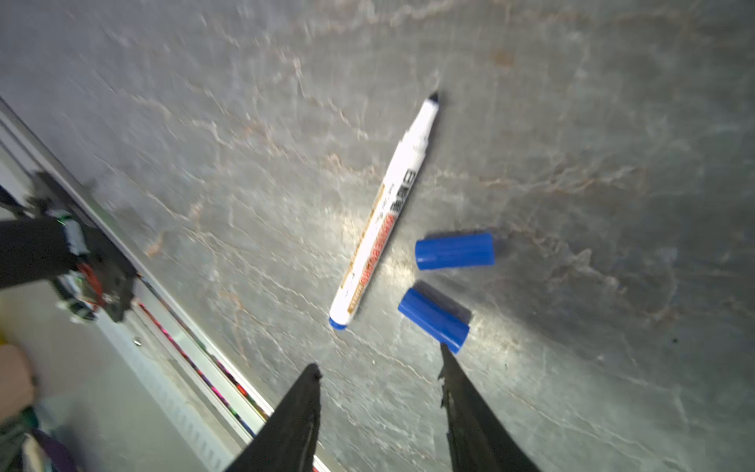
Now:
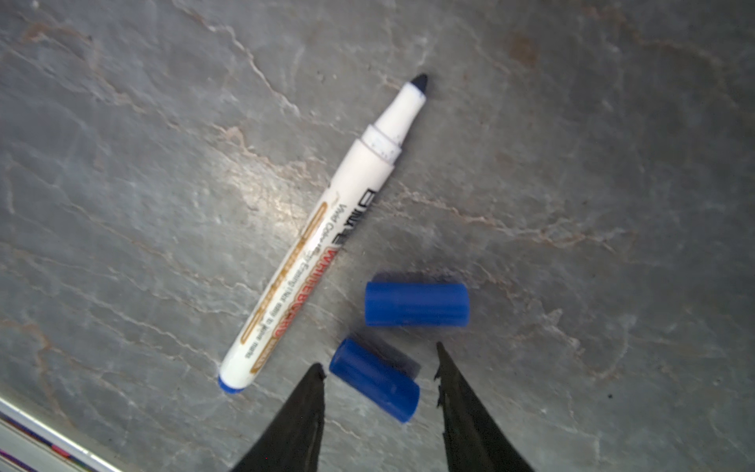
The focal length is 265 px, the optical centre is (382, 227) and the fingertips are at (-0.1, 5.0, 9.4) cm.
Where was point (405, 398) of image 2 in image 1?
[455, 331]
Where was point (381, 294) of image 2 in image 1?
[426, 246]
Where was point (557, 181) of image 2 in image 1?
[555, 140]
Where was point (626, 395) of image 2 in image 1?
[695, 338]
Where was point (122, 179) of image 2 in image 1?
[280, 197]
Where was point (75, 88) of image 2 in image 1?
[261, 152]
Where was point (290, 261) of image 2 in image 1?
[366, 226]
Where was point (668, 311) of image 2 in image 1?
[713, 240]
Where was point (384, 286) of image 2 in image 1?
[428, 240]
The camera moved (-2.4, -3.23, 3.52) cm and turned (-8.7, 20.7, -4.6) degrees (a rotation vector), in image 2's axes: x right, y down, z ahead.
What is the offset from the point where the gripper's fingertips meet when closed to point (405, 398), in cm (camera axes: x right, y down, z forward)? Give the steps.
In image 1: (455, 331)
Lens distortion: small
Without the rotation = (455, 331) rotated by (8.7, -20.7, 4.6) degrees = (350, 286)
Parallax in y = 286 − 398 = -112 px
Pixels from centre = 286 − 227 = 59 px
Depth = (focal length × move down − pixels from centre × move ahead) ÷ parallax = (265 × (-3.23) − 59 × 3.52) ÷ (-112) = (-855.95 − 207.68) ÷ (-112) = -1063.63 ÷ (-112) = 9.5 cm
Right of the camera ≈ 0.8 cm
Down from the camera ≈ 5.7 cm
From the fingertips = (right, down, depth) − fingertips = (0.8, 5.7, 9.5) − (-0.1, 5.0, 9.4) = (0.9, 0.7, 0.1) cm
Would closing now pinch that exact spot? yes
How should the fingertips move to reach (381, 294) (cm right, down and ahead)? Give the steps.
In image 1: (426, 246)
Lens distortion: small
Without the rotation = (426, 246) rotated by (8.7, -20.7, 4.6) degrees = (329, 205)
Parallax in y = 205 − 294 = -89 px
Pixels from centre = 205 − 227 = -22 px
Depth = (focal length × move down − pixels from centre × move ahead) ÷ parallax = (265 × (-3.23) − (-22) × 3.52) ÷ (-89) = (-855.95 − (-77.44)) ÷ (-89) = -778.51 ÷ (-89) = 8.7 cm
Right of the camera = (x − centre x) × depth ÷ focal length = (381 − 382) × 8.7 ÷ 265 = 0.0 cm
Down from the camera = (y − centre y) × depth ÷ focal length = (294 − 227) × 8.7 ÷ 265 = 2.2 cm
From the fingertips = (right, down, depth) − fingertips = (0.0, 2.2, 8.7) − (-0.1, 5.0, 9.4) = (0.1, -2.8, -0.7) cm
Would closing now pinch that exact spot? no
